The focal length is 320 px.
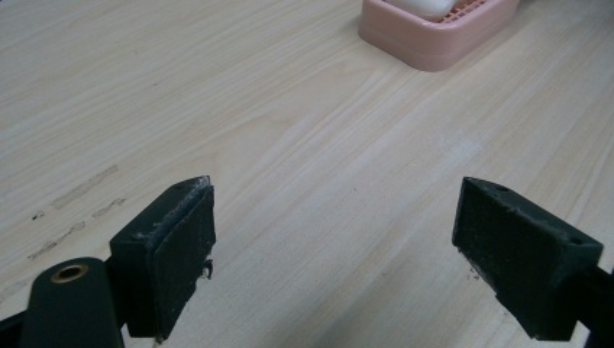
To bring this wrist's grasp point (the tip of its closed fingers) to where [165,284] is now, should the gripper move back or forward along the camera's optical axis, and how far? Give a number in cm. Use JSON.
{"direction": "back", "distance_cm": 4.3}

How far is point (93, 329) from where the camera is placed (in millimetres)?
50

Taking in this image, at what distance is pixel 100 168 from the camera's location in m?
0.20

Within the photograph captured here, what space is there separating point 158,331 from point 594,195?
0.726ft

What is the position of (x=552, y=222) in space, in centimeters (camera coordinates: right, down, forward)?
(5.5, 1.1, 7.0)

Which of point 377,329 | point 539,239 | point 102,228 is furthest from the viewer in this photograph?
point 102,228

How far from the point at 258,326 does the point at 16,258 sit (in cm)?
13.5

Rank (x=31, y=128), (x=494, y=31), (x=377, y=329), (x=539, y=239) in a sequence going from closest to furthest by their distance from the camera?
(x=539, y=239), (x=377, y=329), (x=31, y=128), (x=494, y=31)

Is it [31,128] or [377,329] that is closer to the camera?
[377,329]

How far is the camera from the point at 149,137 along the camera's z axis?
0.688 ft

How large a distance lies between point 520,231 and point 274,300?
11.0 centimetres

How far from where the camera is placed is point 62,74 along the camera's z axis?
25.2cm

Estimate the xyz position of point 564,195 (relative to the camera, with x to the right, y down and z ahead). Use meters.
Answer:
(0.144, 0.012, 0.175)

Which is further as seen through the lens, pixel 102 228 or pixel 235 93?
pixel 235 93

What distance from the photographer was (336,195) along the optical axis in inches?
7.09

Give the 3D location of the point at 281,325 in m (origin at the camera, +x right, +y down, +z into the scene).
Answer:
(-0.012, 0.069, 0.143)

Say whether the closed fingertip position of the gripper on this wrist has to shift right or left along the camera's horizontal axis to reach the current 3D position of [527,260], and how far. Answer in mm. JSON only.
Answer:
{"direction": "right", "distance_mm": 42}

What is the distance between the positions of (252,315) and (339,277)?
1.75 inches

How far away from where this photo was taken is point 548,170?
7.25 inches

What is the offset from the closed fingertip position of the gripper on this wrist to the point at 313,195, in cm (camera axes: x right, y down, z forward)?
(-0.6, 0.4, 6.7)

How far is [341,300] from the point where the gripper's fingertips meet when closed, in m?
0.06

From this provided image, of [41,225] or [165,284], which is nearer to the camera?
[165,284]

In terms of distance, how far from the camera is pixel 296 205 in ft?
0.58

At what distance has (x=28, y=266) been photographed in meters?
0.16

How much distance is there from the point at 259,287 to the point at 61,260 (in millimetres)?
107

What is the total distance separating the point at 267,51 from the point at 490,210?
0.730ft

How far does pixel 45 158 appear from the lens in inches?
7.99
